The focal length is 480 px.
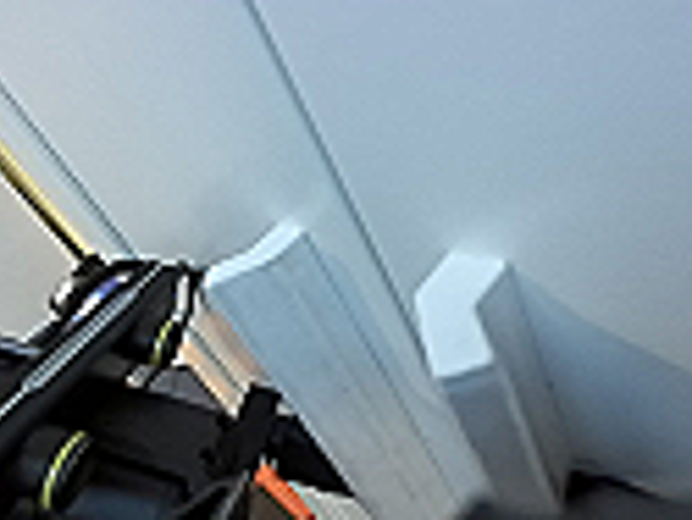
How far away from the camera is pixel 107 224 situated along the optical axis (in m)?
0.34

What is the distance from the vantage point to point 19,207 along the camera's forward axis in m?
1.84

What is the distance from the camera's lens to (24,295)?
1.86 m

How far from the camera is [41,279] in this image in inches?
74.51
